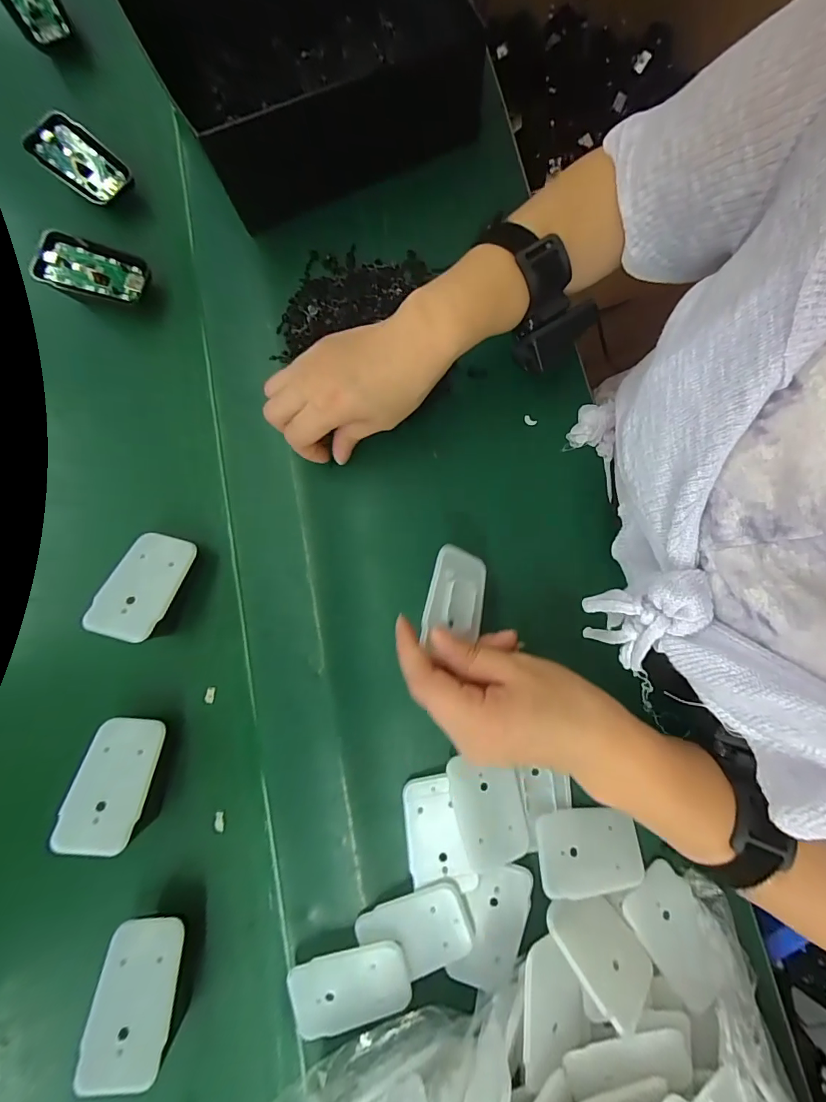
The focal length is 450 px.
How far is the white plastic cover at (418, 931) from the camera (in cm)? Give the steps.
Edges: (358, 944), (465, 902)
Actual size: about 7.1 cm
Size in pixels = sqrt((465 - 358)^2 + (944 - 902)^2) = 115 px
Distance = focal length * actual size / size in pixels = 450 * 7.1 / 115 = 27.8 cm
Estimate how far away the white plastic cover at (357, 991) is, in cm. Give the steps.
Edges: (291, 1005), (409, 975)
Actual size: about 7.5 cm
Size in pixels = sqrt((409 - 291)^2 + (1005 - 975)^2) = 122 px
Distance = focal length * actual size / size in pixels = 450 * 7.5 / 122 = 27.7 cm
